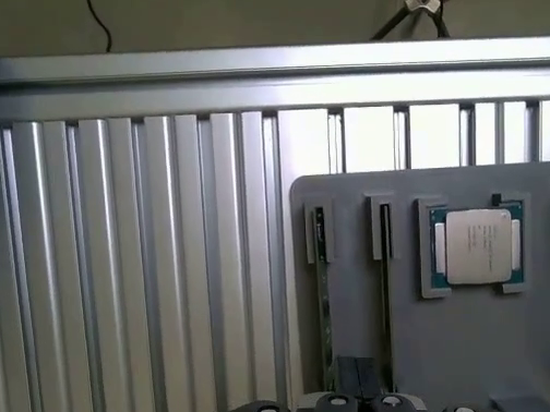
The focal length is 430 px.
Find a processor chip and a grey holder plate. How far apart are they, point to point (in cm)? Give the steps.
Processor chip: at (479, 246), depth: about 24.4 cm
Grey holder plate: at (477, 344), depth: about 26.4 cm
Gap in the image plane: about 6.0 cm
Depth gap = 26.4 - 24.4 = 2.0 cm
Straight-line distance = sqrt(gap in the image plane^2 + depth gap^2) = sqrt(6.0^2 + 2.0^2) = 6.3 cm
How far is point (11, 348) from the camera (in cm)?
27.1
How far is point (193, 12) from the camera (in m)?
1.06
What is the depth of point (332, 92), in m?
0.26
